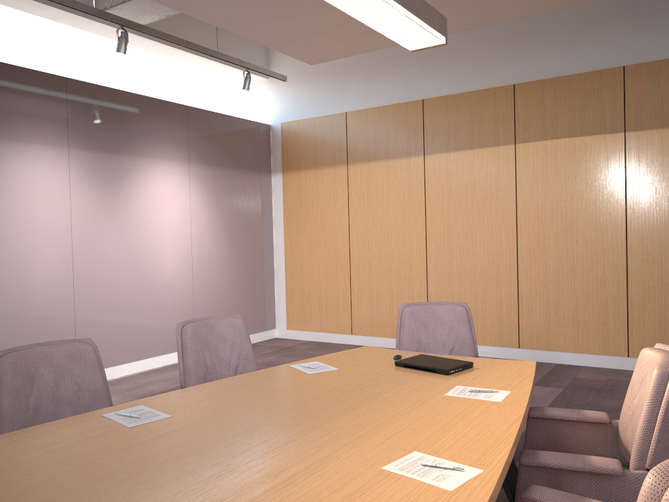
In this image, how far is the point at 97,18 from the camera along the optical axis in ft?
19.5

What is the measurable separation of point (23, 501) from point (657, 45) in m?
6.26

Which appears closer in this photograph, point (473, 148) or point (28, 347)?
point (28, 347)

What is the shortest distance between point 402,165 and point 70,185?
3.74m

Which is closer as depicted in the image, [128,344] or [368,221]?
[128,344]

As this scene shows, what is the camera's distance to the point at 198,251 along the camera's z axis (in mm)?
7075

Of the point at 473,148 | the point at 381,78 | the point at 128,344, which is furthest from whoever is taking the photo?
the point at 381,78

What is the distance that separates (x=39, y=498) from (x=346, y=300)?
6.19 meters

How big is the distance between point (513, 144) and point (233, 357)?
169 inches

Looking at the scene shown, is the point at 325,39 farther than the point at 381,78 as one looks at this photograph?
No

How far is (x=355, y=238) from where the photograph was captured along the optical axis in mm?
7529

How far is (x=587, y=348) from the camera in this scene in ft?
19.8

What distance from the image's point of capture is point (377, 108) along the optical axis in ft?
23.9

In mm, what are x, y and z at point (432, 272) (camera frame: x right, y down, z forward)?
(1180, 255, 6951)

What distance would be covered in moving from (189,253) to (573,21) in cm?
494

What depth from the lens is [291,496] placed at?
58.2 inches

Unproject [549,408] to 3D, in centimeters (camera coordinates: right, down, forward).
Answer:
(95, 70, 256)

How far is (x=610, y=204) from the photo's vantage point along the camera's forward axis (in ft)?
19.3

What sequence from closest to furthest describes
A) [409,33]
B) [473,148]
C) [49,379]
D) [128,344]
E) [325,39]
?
[49,379], [409,33], [325,39], [128,344], [473,148]

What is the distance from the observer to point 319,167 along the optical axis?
7792mm

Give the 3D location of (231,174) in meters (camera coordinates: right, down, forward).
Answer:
(-1.34, -1.00, 7.57)

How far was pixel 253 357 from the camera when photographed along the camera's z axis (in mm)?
3518

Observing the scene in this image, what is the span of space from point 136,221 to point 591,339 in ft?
16.4
